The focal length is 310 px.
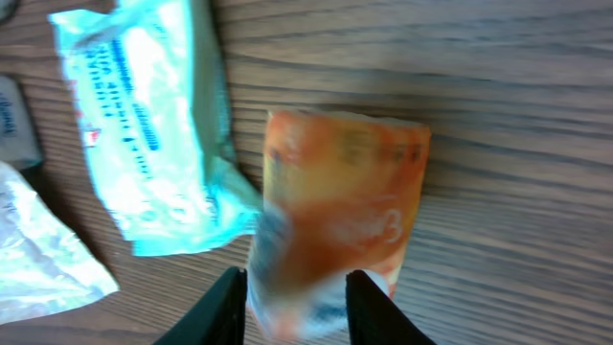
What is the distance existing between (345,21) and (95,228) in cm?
18.4

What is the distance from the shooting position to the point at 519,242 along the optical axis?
117 mm

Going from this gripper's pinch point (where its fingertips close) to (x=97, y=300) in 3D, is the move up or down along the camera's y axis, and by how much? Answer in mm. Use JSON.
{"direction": "down", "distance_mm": 49}

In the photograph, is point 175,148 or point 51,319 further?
point 51,319

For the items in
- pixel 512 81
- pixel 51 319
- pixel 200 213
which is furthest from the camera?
pixel 51 319

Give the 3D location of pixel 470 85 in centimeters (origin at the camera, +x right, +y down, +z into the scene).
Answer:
(6.0, -3.1, 11.1)

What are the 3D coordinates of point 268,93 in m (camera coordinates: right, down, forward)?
(-0.015, -0.034, 0.136)

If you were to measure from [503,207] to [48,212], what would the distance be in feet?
0.76

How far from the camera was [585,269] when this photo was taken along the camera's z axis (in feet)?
0.37

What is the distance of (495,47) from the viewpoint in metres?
0.11

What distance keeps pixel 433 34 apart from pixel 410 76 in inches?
0.63

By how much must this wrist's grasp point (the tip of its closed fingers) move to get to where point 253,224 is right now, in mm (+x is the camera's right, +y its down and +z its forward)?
(-22, -12, 40)

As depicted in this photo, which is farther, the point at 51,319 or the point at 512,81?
the point at 51,319

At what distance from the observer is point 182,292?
6.92 inches

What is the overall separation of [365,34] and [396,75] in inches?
0.78

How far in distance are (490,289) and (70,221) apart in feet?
0.76

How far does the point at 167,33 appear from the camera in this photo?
11.1 cm

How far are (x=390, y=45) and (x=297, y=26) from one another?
1.51 inches

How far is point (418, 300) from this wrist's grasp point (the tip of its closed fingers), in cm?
6.6

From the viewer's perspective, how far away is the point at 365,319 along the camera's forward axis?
70 mm

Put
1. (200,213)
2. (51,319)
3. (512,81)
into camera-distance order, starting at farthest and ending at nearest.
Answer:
(51,319) → (200,213) → (512,81)

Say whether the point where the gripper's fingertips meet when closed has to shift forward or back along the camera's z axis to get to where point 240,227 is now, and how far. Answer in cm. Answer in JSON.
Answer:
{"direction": "forward", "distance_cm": 3.8}

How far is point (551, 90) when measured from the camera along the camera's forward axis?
104 mm

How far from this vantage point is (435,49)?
0.369 ft

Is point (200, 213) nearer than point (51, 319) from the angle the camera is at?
Yes

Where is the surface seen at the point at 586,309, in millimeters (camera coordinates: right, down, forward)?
(105, 51, 114)

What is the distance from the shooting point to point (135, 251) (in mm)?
150
